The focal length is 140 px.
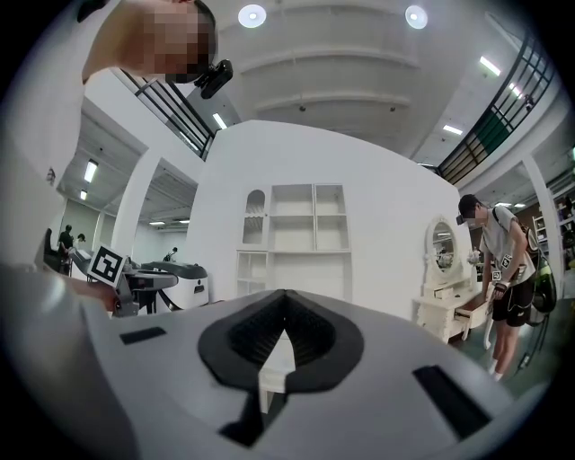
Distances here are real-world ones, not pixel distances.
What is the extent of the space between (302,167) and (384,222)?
3.711ft

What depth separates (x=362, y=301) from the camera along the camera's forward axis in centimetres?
109.7

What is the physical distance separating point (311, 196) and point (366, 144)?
1.158 m

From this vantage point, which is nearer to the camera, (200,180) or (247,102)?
(200,180)

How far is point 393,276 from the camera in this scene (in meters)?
1.094

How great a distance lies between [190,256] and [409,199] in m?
2.894

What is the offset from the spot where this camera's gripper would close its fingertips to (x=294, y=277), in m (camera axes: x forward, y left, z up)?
(1.189, -0.080, -0.462)

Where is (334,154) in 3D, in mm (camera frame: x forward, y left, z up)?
(1571, -611, 902)

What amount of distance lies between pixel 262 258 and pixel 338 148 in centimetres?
166.1

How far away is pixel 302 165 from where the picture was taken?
160.6cm

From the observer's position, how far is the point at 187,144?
188.4cm

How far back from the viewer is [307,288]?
1.244 metres

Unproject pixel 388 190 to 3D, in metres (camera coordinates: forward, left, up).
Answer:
(1.322, -1.169, 0.407)

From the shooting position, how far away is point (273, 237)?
1310 millimetres

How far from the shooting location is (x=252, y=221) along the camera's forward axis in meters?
1.203

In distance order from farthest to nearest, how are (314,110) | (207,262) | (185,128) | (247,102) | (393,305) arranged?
1. (314,110)
2. (247,102)
3. (185,128)
4. (207,262)
5. (393,305)

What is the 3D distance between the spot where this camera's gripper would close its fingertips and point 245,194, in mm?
1298

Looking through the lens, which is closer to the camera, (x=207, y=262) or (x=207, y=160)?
(x=207, y=262)

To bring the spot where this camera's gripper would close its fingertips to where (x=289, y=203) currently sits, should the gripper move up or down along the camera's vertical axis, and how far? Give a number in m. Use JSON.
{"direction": "up", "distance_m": 0.292}

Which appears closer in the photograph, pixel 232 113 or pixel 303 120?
pixel 232 113

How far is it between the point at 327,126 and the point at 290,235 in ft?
15.373

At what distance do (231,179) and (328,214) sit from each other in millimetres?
1436

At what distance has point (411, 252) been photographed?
1111 millimetres

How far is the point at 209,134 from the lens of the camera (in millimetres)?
2269

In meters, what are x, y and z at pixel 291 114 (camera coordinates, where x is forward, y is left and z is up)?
(3.875, -0.159, 3.786)

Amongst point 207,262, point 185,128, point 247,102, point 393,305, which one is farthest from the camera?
point 247,102

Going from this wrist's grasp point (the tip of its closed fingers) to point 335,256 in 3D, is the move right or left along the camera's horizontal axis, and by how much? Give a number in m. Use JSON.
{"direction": "right", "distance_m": 0.489}
